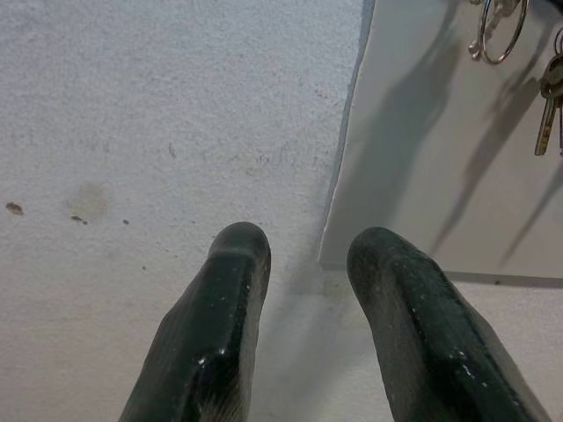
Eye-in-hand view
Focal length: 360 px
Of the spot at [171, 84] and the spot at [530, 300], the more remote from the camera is the spot at [530, 300].
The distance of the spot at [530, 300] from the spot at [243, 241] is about 27.1 centimeters.
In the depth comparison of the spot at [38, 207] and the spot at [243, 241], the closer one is the spot at [243, 241].
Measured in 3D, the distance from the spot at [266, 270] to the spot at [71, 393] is 25.7 centimeters.
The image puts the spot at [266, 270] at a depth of 9.2 centimeters.
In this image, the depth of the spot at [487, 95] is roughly 19.4 centimeters.
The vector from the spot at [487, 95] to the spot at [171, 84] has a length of 16.8 centimeters.
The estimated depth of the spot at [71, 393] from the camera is 26.1 centimeters.
